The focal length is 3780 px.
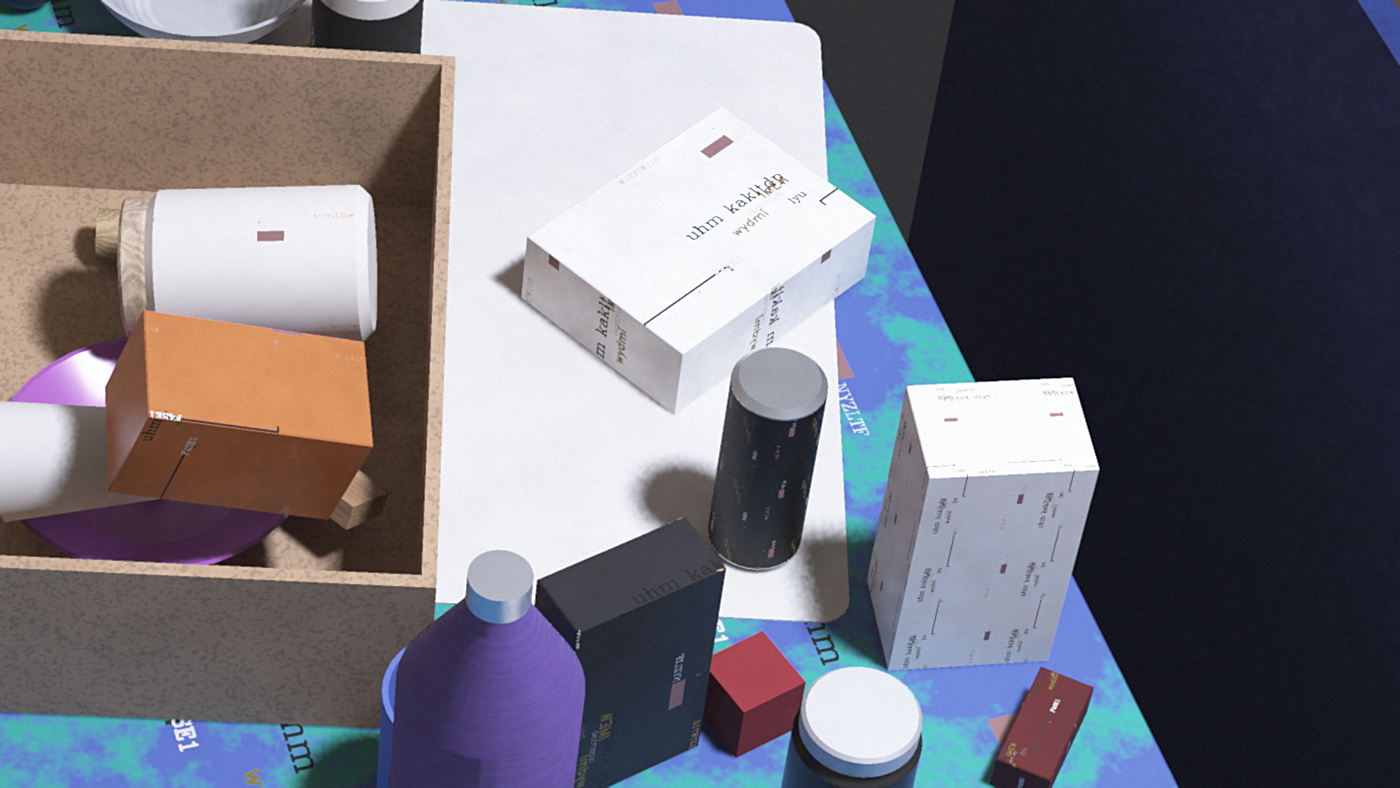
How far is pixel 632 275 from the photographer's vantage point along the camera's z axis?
86.06 inches

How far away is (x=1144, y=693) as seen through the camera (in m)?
2.609

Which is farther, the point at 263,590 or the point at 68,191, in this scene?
the point at 68,191

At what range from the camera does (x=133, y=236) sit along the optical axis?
209.4 centimetres

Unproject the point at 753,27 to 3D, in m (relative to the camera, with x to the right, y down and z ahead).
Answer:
(0.034, -0.235, 2.420)

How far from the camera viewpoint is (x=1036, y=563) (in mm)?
2025

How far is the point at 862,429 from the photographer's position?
86.47 inches

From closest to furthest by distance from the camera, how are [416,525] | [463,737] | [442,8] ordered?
[463,737] < [416,525] < [442,8]

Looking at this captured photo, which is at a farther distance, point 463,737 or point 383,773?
point 383,773

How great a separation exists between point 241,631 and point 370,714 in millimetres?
95

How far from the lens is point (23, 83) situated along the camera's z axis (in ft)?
7.208

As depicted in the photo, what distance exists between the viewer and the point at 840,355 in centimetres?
223.4

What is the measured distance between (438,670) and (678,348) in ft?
1.543

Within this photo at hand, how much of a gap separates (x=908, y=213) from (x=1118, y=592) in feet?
2.637

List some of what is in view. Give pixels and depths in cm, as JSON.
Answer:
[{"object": "box", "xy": [237, 416], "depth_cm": 194.3}, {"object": "jar", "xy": [855, 733], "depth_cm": 185.8}]

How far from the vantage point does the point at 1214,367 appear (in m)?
2.404

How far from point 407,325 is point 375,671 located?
0.974 ft

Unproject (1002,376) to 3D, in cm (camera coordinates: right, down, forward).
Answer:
(22.1, -1.3, 276.3)
